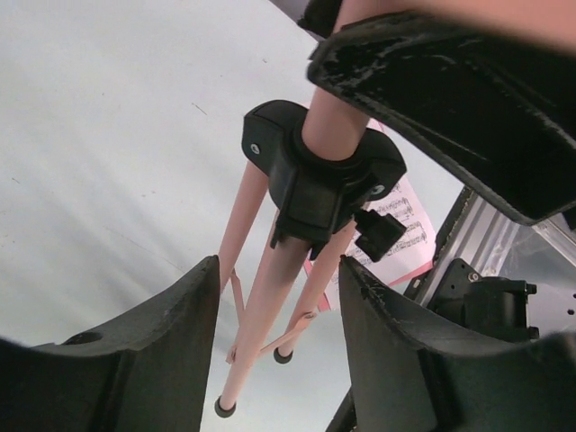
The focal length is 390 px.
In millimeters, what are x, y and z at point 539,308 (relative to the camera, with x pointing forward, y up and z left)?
(407, -97, -265)

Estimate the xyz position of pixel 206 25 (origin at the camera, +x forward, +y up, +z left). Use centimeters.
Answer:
(58.7, 29.0, 12.4)

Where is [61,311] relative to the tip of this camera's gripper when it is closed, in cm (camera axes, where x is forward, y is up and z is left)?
(26.3, -8.4, 24.1)

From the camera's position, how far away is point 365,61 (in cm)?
8.7

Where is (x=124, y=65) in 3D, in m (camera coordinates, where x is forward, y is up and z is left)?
(0.524, 0.206, 0.223)

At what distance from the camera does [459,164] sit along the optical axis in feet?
0.34

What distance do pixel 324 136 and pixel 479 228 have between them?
589mm

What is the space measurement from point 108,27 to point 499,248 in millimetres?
679

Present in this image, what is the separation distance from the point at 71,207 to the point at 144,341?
0.44 metres

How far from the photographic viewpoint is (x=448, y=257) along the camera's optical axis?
1.943ft

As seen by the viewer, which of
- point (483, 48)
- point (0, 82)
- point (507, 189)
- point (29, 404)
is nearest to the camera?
point (29, 404)

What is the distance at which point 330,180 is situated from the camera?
0.13m

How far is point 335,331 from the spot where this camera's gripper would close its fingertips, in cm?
38.1

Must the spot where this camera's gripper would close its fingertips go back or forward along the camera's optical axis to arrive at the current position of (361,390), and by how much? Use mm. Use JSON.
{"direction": "back", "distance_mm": 40}

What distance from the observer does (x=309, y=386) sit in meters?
0.47

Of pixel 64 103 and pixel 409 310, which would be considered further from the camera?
pixel 64 103

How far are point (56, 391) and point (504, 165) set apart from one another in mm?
113

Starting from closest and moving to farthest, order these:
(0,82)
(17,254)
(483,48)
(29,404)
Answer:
(29,404) < (483,48) < (17,254) < (0,82)

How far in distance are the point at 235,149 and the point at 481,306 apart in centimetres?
36.7

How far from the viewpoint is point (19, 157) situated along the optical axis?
446 mm

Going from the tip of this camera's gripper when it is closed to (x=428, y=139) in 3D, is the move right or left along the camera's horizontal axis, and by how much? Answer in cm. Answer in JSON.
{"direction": "right", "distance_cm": 4.0}

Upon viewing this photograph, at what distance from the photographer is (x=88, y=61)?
509 mm

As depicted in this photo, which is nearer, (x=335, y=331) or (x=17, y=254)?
(x=17, y=254)

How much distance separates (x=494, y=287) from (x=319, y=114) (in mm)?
408

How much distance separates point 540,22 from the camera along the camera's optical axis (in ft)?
0.25

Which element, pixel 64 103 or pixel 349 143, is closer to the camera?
pixel 349 143

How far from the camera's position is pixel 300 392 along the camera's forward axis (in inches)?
18.27
